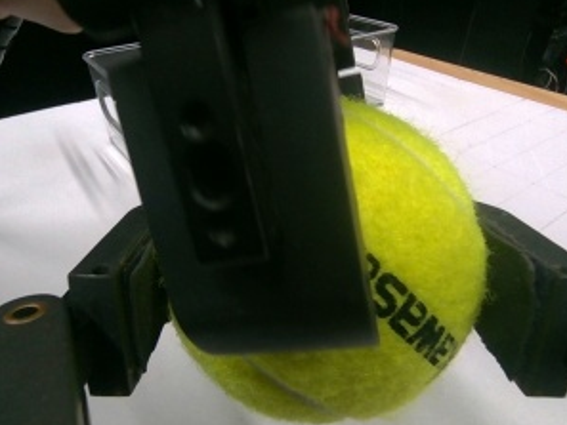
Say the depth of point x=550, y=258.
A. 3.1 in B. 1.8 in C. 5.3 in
A.
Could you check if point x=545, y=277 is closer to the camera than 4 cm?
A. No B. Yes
A.
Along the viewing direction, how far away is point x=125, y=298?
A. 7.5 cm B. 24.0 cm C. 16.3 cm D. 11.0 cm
A.
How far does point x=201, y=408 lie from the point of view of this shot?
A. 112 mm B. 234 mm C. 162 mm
C.
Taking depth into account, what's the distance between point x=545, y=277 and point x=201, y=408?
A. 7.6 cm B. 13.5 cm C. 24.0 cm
B.
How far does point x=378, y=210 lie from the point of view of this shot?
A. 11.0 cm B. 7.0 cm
B.
